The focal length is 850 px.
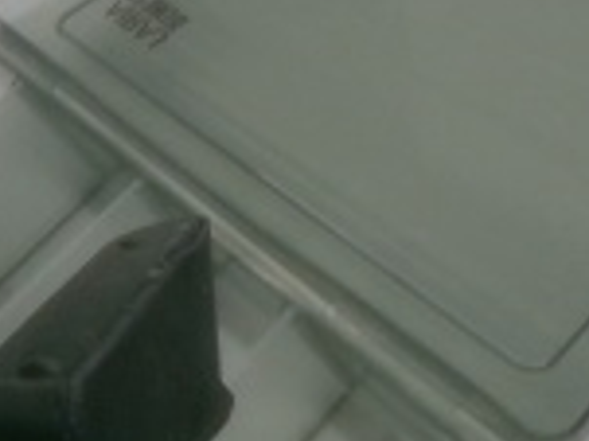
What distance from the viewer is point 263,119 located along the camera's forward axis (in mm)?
237

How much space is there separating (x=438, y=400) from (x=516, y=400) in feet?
0.055

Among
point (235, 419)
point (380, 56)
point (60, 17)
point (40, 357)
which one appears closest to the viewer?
point (40, 357)

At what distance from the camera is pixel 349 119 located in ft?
0.745

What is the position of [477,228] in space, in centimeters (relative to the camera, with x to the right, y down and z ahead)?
(4.4, 0.2, 19.9)

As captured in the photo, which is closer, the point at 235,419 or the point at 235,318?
the point at 235,419

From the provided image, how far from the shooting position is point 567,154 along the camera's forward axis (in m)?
0.200

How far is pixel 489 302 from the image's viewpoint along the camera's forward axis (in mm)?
188

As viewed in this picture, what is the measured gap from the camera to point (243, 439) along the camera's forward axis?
167 millimetres

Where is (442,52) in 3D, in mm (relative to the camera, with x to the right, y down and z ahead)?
(41, -46, 229)

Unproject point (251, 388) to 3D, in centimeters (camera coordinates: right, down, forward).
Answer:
(-0.7, 3.1, 15.9)

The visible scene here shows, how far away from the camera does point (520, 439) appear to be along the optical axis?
171 millimetres

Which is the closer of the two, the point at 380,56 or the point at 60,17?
the point at 380,56

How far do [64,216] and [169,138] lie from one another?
3.5 cm

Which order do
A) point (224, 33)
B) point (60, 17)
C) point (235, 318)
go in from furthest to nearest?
point (60, 17) > point (224, 33) > point (235, 318)

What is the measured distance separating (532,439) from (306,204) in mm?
82

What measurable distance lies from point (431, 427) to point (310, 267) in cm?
5.1

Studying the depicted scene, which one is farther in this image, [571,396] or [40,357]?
[571,396]

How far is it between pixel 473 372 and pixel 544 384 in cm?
1.5

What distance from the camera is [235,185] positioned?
0.228 meters

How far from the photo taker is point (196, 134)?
24.1cm

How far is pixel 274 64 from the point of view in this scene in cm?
24.6

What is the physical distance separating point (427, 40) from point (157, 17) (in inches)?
3.47
